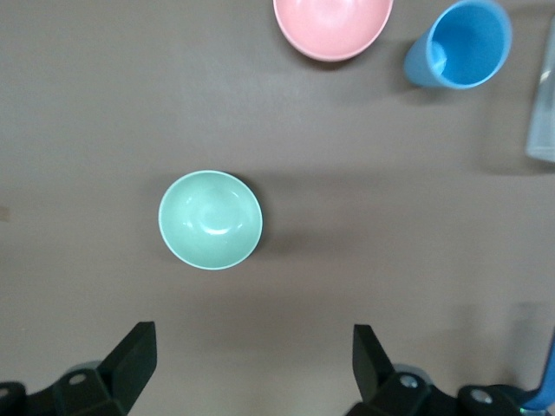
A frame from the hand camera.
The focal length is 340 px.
Distance of the point at (x=210, y=34) relative to the green bowl located at (x=210, y=218), in m?
0.245
Work out how far the green bowl located at (x=210, y=218) is from the camera's viewpoint. [m]
0.481
How far off is the point at (x=292, y=227) from the point at (x=343, y=166), in m?
0.114
From the point at (x=322, y=108), how far is the point at (x=99, y=238), in m?
0.374
If I'm looking through this camera, how far away is the point at (x=210, y=34), in m?
0.429
What's the distance from my viewpoint to the point at (x=322, y=108), in m?
0.452
Could you estimate how far the point at (x=493, y=146) is from the camera, in m?
0.465
